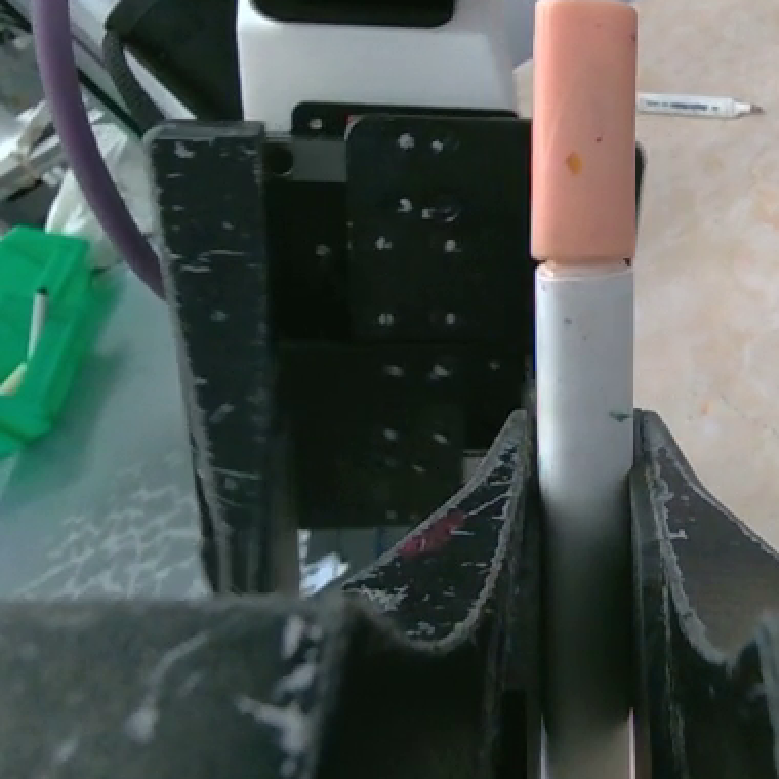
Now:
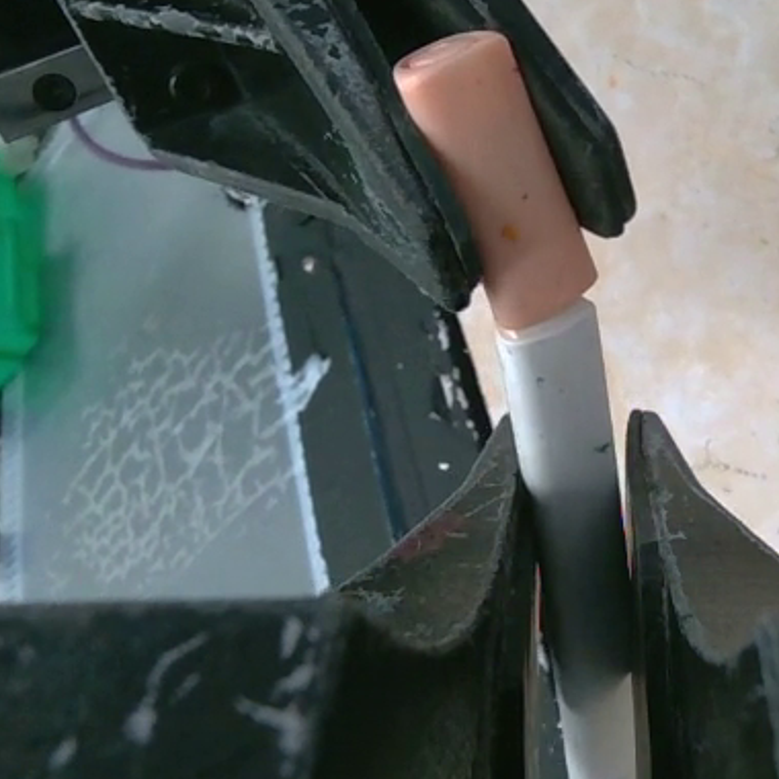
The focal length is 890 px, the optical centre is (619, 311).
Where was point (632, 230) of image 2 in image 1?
hidden
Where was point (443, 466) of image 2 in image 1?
hidden
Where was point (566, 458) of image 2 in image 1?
moved
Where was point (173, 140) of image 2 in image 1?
moved
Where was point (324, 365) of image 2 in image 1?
[340, 568]
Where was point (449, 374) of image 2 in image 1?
hidden
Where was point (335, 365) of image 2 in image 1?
[351, 572]
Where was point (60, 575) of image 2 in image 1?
out of view
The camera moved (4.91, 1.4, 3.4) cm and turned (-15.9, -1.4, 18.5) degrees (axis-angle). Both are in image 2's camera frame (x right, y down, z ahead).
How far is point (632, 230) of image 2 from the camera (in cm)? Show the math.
Match in image 1: hidden, so can't triangulate
Depth: about 37.3 cm
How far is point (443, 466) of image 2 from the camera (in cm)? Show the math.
Match in image 1: hidden, so can't triangulate
Depth: about 40.8 cm
